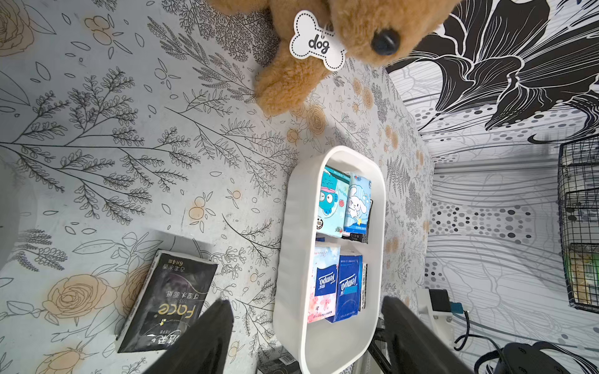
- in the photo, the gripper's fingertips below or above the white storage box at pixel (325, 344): above
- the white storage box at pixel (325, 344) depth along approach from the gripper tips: 9.0 cm
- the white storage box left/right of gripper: right
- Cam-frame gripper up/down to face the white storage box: down
